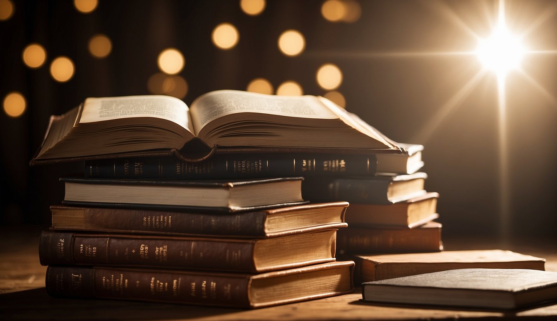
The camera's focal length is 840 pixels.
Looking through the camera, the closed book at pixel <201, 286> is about 723 mm away.
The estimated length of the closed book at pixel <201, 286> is 270 mm.
